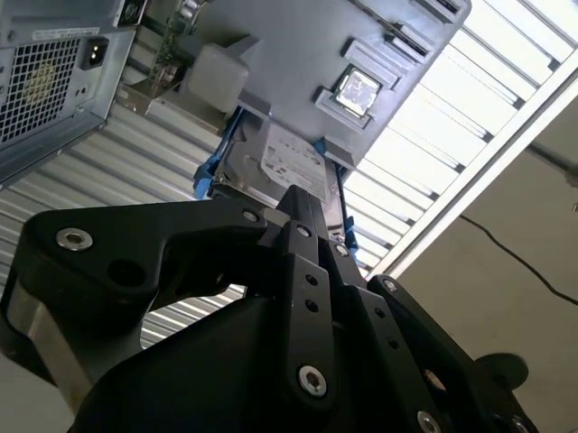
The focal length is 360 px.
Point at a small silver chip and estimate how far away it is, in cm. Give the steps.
Location: (358, 90)
Opposite edges: (341, 82), (373, 103)
Apparent size = sqrt((373 - 341)^2 + (103 - 82)^2) = 38 px
True size: about 3.5 cm
Depth = focal length * true size / apparent size = 360 * 3.5 / 38 = 33.2 cm
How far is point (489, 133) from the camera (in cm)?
35.5
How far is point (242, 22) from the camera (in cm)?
30.1
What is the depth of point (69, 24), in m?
0.21
